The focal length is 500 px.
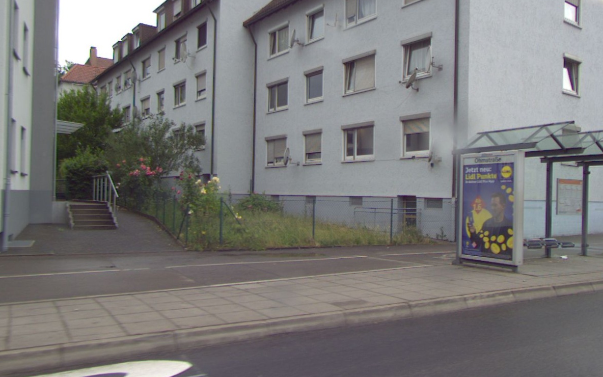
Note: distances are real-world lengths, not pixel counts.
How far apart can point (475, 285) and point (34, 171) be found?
549 inches

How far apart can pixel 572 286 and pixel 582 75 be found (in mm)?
15411

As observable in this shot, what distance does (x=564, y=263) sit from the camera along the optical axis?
9971 mm

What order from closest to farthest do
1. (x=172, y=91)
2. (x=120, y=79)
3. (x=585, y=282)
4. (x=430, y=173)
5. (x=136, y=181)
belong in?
1. (x=585, y=282)
2. (x=430, y=173)
3. (x=136, y=181)
4. (x=172, y=91)
5. (x=120, y=79)

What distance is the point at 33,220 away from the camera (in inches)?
608

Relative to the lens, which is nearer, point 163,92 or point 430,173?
point 430,173

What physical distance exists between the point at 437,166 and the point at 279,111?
9.79 metres

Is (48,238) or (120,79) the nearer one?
(48,238)

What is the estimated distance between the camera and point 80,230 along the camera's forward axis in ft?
46.3

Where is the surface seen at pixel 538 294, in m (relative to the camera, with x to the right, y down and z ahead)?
(3.59, 1.54, 7.68)

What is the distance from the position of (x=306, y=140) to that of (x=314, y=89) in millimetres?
3143

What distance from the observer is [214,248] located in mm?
12404

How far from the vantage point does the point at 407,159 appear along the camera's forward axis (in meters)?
17.8

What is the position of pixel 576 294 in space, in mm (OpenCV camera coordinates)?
(4243, 1568, 7842)

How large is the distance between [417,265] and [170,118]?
18.5 meters

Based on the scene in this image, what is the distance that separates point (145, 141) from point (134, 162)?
219cm

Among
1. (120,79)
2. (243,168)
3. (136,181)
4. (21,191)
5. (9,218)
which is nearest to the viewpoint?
(9,218)

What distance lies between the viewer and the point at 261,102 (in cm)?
2566

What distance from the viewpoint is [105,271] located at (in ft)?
28.5

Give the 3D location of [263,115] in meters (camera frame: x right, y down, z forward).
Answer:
(-1.93, -3.56, 25.47)

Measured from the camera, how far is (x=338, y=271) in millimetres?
8721

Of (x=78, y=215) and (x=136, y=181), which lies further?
(x=136, y=181)

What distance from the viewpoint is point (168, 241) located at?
12.9m
